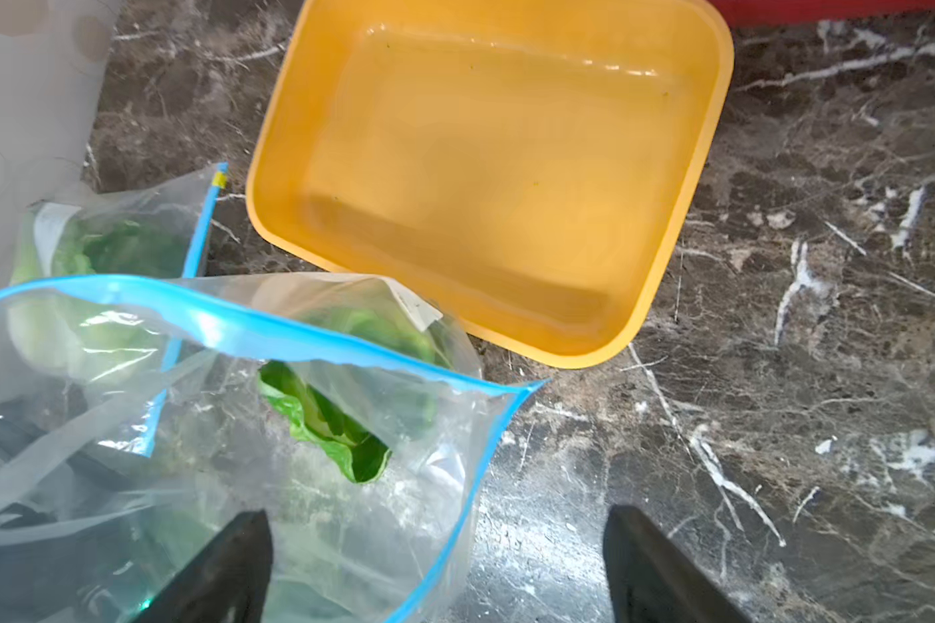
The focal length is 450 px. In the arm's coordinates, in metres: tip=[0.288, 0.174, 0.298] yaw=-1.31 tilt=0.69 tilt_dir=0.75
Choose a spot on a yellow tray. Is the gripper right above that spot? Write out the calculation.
Yellow tray: at (497, 106)
Going straight down, the gripper lands at: (566, 395)
Offset right in the picture ≈ -0.051 m
Offset up in the picture ≈ 0.236 m
Picture right, in the arm's axes = (cos(yaw), sin(yaw)) = (cos(-1.31), sin(-1.31)) = (0.258, -0.966)
Picture up, in the arm's axes = (-sin(yaw), cos(yaw)) = (0.966, 0.258)
Move = offset right * picture right + offset up * picture up = -0.051 * (0.258, -0.966) + 0.236 * (0.966, 0.258) = (0.215, 0.110) m
New position = tip + move = (0.288, 0.174) + (0.215, 0.110) = (0.503, 0.284) m
Length of the move = sqrt(0.215^2 + 0.110^2) = 0.242 m
Lined up (within 0.02 m)? 0.242 >= 0.02, so no
